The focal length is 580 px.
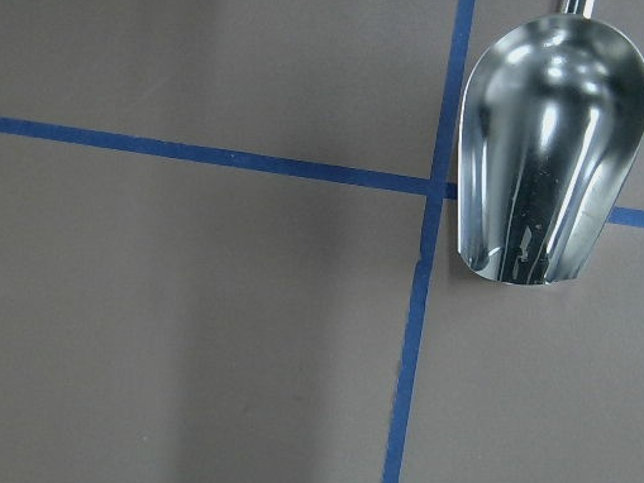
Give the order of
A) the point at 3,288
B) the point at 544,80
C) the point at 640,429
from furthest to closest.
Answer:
1. the point at 3,288
2. the point at 640,429
3. the point at 544,80

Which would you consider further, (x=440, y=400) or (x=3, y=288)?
(x=3, y=288)

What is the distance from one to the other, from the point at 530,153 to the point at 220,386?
0.23 m

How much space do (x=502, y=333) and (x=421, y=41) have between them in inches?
7.19

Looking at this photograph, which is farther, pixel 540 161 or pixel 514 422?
pixel 514 422

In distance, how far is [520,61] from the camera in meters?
0.31

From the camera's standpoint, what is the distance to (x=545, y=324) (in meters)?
0.34

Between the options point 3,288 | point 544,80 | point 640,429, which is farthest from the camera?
point 3,288

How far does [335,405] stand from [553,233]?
0.16 m

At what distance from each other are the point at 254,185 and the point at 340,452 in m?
0.17

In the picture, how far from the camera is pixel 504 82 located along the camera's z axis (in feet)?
1.04

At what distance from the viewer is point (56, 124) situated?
37.5 centimetres

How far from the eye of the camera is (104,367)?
0.37m

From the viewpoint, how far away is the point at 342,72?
0.36m

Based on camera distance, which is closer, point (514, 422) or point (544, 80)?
point (544, 80)

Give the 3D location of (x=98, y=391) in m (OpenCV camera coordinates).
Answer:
(-0.139, 0.093, 0.369)

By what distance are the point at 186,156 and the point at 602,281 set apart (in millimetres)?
262

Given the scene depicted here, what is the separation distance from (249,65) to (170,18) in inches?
2.34

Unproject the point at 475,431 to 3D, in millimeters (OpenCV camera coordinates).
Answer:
(91, 113, 346)

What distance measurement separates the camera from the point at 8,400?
0.38 metres

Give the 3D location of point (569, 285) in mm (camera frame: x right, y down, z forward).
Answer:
(146, 26, 342)

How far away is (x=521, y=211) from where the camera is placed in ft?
1.06

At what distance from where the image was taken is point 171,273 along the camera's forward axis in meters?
0.37
